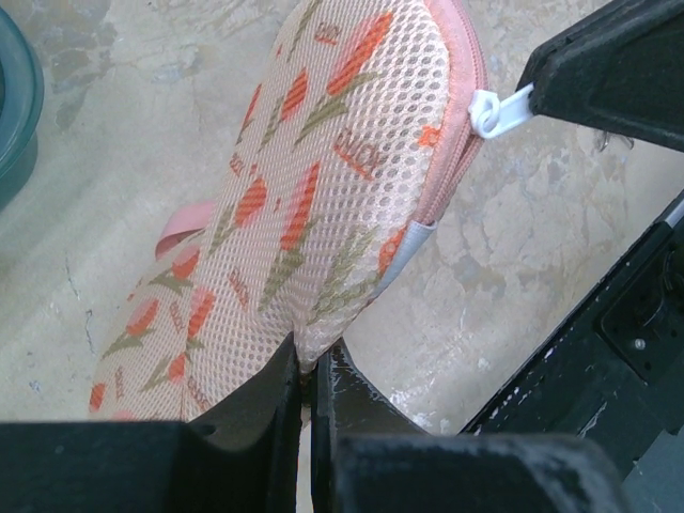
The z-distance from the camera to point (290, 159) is 16.1cm.
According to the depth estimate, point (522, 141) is 40.7cm from the camera.
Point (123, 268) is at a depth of 32.1cm.
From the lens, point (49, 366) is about 30.1cm away.
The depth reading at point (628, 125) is 10.9cm.
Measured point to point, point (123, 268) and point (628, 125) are 31.0cm apart.
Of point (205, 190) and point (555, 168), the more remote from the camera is point (555, 168).
